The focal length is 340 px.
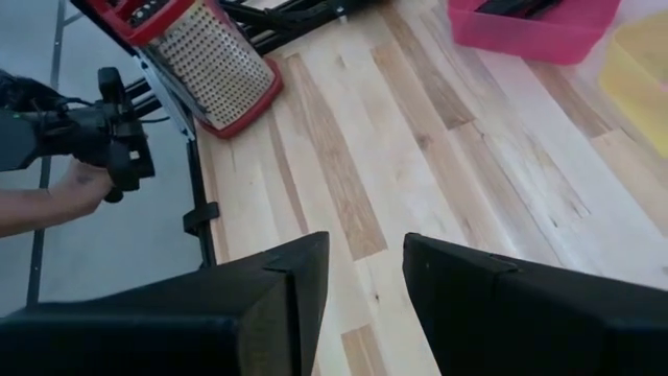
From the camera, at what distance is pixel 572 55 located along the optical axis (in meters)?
0.425

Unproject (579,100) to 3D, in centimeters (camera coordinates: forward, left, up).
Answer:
(41.6, -30.7, 11.1)

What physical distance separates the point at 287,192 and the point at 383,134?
0.526 feet

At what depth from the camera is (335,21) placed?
23.18 inches

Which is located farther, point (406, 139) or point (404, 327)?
point (406, 139)

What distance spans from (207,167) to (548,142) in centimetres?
48.9

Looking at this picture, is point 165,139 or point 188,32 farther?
point 165,139

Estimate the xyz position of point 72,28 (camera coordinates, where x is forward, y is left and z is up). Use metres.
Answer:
(2.608, 2.032, 1.259)

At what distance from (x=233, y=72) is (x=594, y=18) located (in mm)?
497

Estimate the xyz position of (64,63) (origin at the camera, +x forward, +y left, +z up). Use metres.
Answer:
(2.465, 1.983, 0.936)

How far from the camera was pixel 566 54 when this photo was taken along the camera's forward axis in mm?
427

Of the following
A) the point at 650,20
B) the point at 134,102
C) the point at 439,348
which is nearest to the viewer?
the point at 439,348

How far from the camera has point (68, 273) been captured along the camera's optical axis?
166.5cm

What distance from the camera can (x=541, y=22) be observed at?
0.400 meters

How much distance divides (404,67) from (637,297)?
50.7cm

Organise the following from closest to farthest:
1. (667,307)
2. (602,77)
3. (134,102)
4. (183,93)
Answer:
(667,307) < (602,77) < (183,93) < (134,102)

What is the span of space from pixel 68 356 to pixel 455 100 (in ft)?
1.615

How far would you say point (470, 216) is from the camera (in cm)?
40.4

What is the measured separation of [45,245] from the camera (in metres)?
1.783

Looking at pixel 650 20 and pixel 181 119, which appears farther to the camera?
pixel 181 119

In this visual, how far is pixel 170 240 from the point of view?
1.555 m

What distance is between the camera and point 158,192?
1.687 m

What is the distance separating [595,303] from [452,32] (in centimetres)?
54.7
